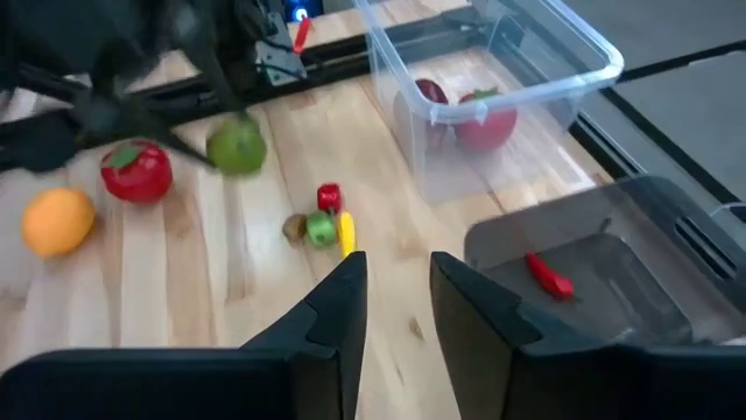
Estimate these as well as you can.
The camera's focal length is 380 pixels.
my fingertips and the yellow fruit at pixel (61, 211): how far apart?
420 millimetres from the fingertips.
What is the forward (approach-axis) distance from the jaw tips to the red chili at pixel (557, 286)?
Around 196 millimetres forward.
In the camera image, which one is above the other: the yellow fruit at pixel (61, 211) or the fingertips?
In the camera image, the yellow fruit at pixel (61, 211) is above the fingertips.
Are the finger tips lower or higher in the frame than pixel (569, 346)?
In the frame, the finger tips appear higher than pixel (569, 346).
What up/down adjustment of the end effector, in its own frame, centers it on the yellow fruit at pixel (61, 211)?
Go 82 millimetres down.
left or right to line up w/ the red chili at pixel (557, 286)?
For the red chili at pixel (557, 286), it's right.
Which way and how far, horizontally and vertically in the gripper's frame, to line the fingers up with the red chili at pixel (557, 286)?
Move 156 millimetres right and 129 millimetres down.
